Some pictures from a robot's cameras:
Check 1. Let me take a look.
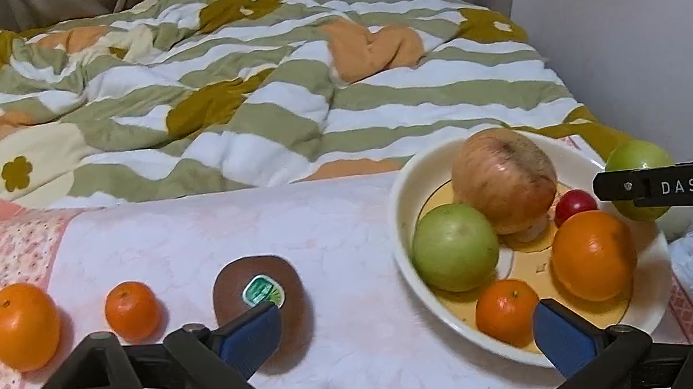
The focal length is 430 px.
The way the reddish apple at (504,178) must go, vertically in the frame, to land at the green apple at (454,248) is down.
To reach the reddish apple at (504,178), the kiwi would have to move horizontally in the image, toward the right.
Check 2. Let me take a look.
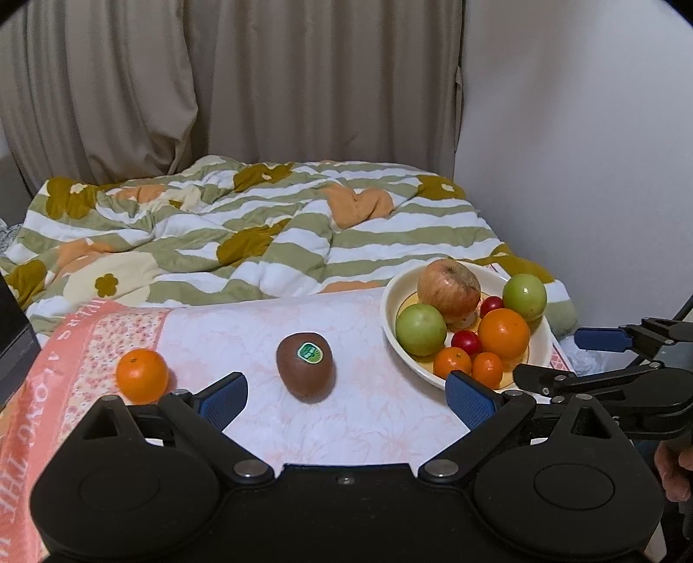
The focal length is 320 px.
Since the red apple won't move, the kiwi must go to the right in the image to meet it.
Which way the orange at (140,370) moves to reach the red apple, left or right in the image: right.
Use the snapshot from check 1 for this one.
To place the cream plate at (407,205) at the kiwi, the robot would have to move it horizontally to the left in the image.
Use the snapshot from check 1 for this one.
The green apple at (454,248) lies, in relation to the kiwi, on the right side of it in the image.
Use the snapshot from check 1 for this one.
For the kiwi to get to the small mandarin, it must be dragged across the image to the right.
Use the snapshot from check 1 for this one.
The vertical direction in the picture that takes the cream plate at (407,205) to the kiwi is down.
